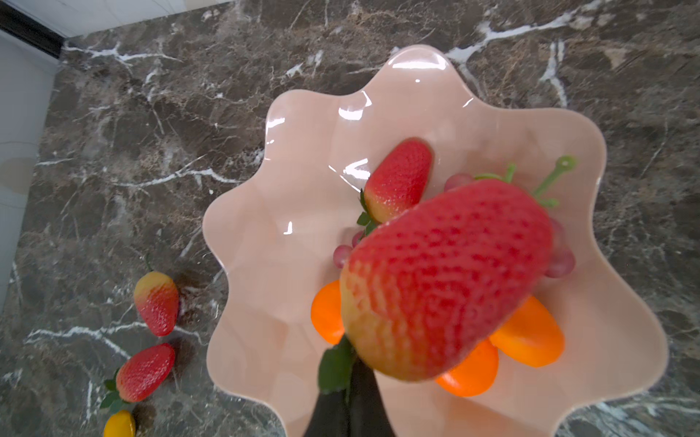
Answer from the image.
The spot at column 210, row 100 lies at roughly 28.7 centimetres from the camera.
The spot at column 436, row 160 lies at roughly 17.6 centimetres from the camera.
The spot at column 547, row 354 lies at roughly 11.6 centimetres from the camera.
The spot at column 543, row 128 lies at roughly 12.7 centimetres from the camera.
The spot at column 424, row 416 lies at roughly 15.8 centimetres from the camera.
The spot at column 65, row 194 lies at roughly 34.9 centimetres from the camera.
